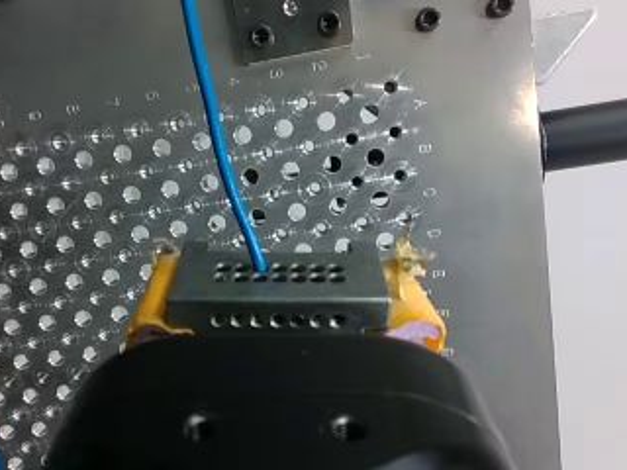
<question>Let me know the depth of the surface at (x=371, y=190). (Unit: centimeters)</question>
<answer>About 28.1 centimetres</answer>
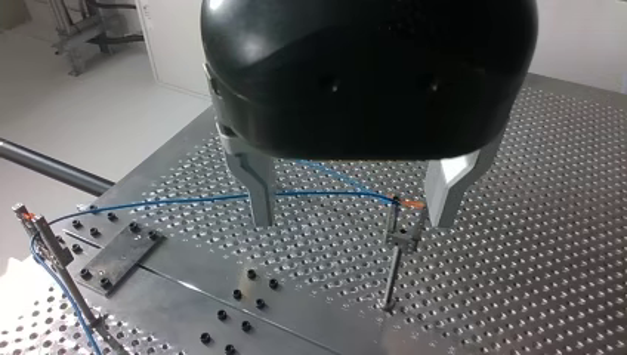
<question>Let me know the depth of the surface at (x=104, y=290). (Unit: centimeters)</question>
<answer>About 50.9 centimetres</answer>
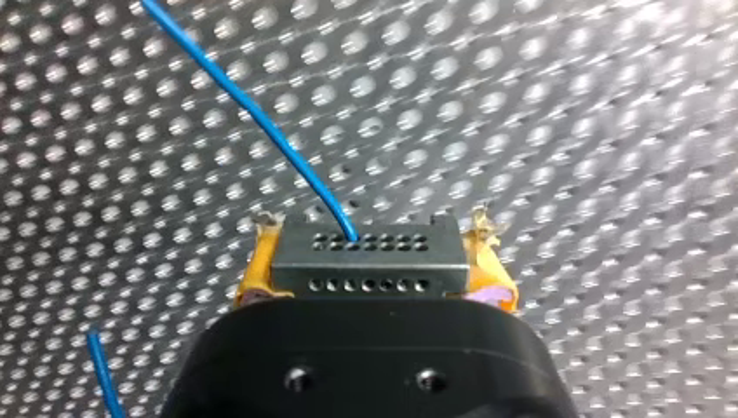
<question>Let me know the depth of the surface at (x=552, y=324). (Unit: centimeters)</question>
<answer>About 29.0 centimetres</answer>
